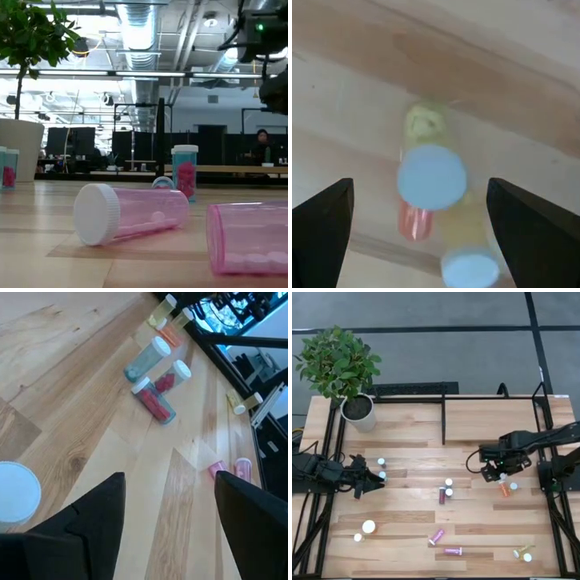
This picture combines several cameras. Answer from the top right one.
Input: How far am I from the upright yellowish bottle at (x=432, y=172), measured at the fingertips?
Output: 8 mm
